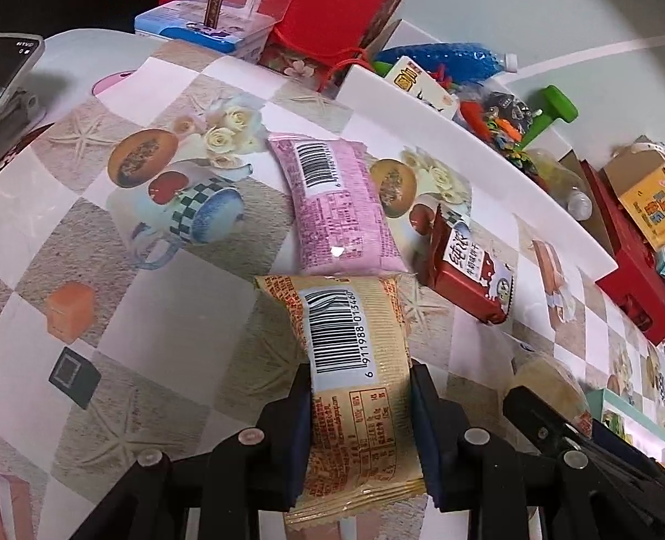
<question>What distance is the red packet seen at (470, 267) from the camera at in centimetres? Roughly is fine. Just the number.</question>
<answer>21</answer>
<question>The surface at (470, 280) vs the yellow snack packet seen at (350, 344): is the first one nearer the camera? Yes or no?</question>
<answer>no</answer>
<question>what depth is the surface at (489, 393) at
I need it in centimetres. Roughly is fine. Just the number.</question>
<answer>20</answer>
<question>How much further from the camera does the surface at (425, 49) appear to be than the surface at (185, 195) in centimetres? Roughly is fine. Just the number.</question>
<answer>25</answer>
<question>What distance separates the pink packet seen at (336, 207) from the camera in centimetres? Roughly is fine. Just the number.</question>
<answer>17</answer>
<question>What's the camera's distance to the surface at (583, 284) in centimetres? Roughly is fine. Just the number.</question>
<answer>31</answer>
